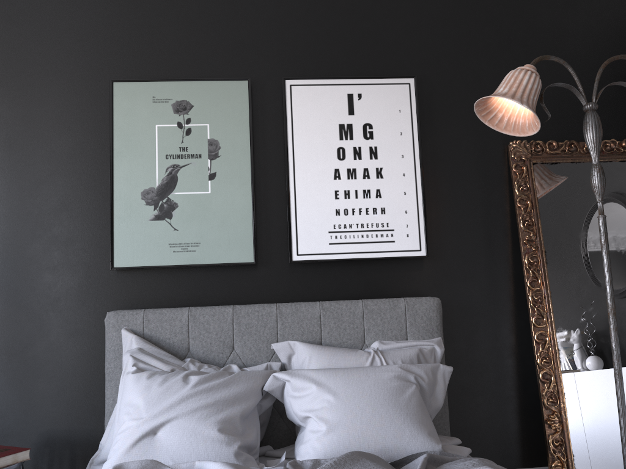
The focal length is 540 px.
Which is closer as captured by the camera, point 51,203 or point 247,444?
point 247,444

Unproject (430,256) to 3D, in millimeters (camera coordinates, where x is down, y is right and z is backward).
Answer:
(66, 674, -3118)

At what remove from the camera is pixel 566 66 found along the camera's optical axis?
2.59 meters

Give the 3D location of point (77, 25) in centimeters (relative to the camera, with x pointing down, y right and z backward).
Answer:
(-127, -136, -313)

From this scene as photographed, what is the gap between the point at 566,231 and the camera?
3120mm

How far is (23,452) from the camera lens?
2319 millimetres

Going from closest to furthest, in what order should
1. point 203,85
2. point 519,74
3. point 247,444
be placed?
1. point 247,444
2. point 519,74
3. point 203,85

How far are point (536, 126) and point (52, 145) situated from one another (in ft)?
8.38

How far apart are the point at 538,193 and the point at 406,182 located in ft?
2.56

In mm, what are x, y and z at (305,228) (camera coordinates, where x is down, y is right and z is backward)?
(-93, -43, -3037)

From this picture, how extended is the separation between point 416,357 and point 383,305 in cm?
33

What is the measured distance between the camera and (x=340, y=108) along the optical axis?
10.3 feet

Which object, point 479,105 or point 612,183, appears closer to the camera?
point 479,105

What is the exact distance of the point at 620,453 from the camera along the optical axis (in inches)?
114

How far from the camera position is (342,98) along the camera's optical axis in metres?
3.14

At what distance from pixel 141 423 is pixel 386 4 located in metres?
2.69

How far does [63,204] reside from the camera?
301cm

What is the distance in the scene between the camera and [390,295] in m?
3.08

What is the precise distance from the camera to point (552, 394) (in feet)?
9.53

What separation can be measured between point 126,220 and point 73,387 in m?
0.94

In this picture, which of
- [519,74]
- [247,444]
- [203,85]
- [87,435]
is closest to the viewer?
[247,444]

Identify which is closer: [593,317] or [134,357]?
[134,357]

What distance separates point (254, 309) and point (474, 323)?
1.25 meters
